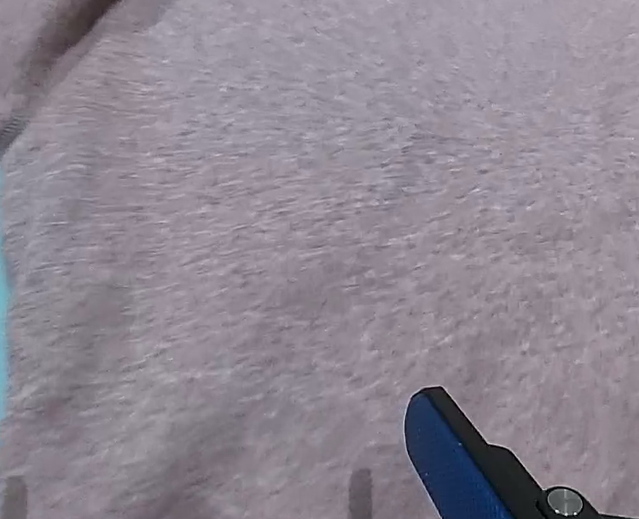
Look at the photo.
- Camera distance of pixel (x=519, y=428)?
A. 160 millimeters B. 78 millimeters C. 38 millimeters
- A
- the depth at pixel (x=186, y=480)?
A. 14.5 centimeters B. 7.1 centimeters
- A
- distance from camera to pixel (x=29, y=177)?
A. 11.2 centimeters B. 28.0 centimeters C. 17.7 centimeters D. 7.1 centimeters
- C
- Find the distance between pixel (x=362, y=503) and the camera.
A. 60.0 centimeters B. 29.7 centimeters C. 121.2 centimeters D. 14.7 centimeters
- D
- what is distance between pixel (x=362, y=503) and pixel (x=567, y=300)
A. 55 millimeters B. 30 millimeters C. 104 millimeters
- C
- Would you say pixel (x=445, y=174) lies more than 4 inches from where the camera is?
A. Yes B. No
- A
